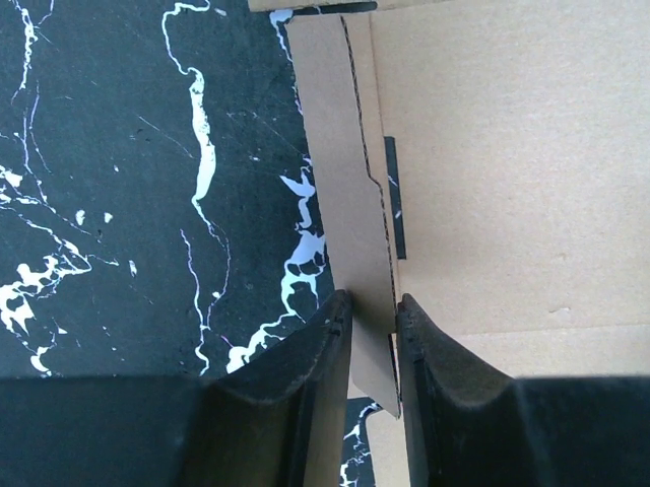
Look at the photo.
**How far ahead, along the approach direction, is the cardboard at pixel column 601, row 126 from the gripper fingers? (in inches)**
1.8 in

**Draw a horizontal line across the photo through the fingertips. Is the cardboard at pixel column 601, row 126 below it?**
No

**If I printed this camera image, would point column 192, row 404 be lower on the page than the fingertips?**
Yes

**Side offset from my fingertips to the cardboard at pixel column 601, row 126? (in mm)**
Right by 78 mm

